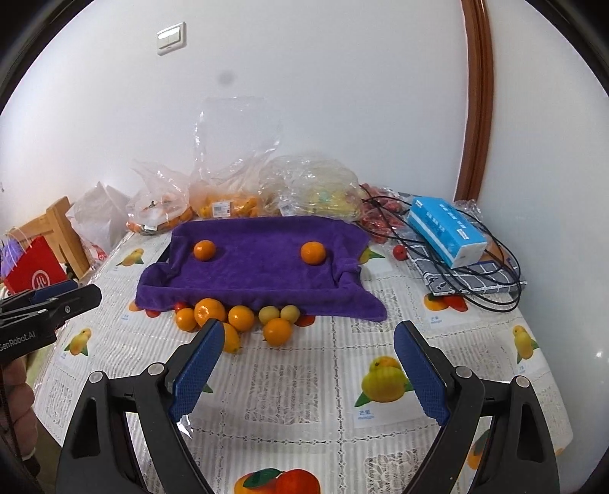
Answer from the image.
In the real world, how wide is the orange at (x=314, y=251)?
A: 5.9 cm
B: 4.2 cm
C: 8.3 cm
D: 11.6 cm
B
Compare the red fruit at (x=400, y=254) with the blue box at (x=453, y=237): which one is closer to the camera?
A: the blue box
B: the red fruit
A
